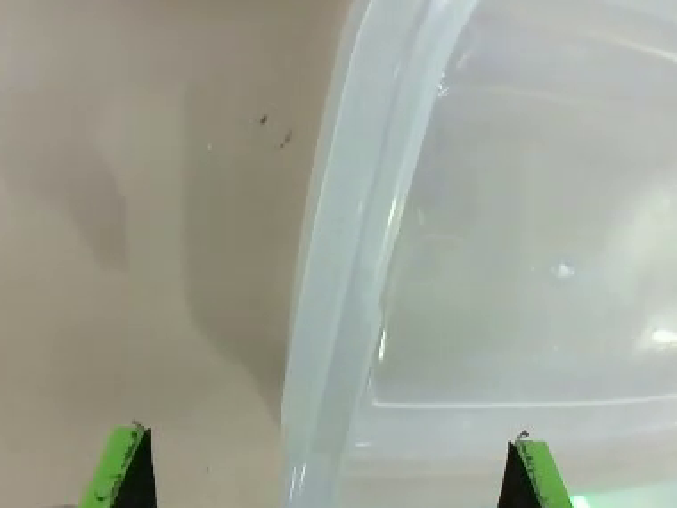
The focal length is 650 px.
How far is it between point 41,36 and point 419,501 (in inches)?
8.44

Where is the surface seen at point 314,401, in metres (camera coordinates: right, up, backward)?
(-0.008, -0.049, -0.210)

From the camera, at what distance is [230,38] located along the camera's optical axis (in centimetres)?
15.5

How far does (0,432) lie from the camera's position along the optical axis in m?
0.190

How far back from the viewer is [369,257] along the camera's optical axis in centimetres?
19.1

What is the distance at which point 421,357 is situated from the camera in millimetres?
212

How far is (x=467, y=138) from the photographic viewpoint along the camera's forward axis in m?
0.181

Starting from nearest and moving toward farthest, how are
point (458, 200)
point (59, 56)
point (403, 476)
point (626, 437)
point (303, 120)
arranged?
point (59, 56) < point (303, 120) < point (458, 200) < point (403, 476) < point (626, 437)

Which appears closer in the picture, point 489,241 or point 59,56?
point 59,56

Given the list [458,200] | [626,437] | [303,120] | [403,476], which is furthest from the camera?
[626,437]

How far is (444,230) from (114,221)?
0.314ft

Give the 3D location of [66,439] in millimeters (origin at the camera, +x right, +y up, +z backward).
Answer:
(-91, -62, -197)

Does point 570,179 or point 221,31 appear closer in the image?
point 221,31

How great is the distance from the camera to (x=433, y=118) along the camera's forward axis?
17.6cm

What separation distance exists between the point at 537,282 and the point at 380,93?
0.280 feet

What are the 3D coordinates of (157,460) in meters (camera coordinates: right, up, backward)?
(-0.062, -0.071, -0.209)

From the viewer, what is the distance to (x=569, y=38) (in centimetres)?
17.4

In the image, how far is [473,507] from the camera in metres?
0.257

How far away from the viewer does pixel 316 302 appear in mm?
194

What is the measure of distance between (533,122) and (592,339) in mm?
90

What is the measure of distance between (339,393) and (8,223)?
0.117m

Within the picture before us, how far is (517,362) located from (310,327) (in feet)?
0.259

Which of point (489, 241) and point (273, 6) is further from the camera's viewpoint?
point (489, 241)
